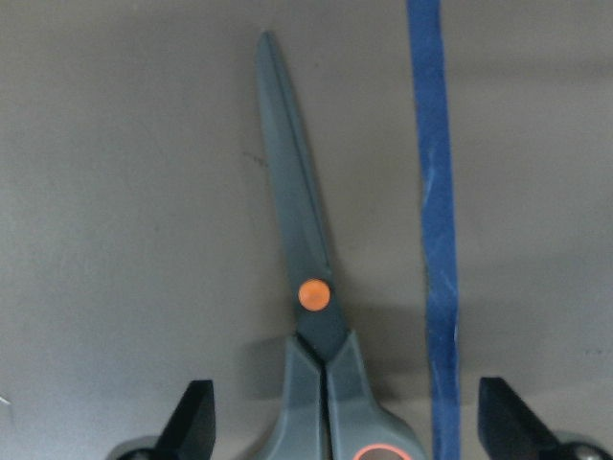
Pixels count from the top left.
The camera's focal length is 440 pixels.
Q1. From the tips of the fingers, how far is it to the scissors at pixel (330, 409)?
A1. 0.5 inches.

